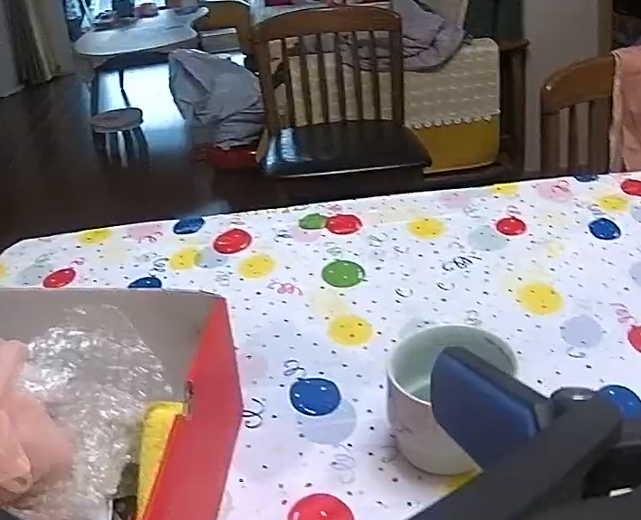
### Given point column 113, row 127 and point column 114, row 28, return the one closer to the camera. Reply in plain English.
Of point column 113, row 127 and point column 114, row 28, the shallower in depth is point column 113, row 127.

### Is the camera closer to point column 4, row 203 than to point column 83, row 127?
yes

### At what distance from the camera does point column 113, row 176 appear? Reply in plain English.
In this image, the depth of point column 113, row 176 is roughly 2.98 meters.

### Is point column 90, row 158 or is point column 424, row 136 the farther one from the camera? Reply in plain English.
Measured from the camera, the farther of point column 90, row 158 and point column 424, row 136 is point column 90, row 158.

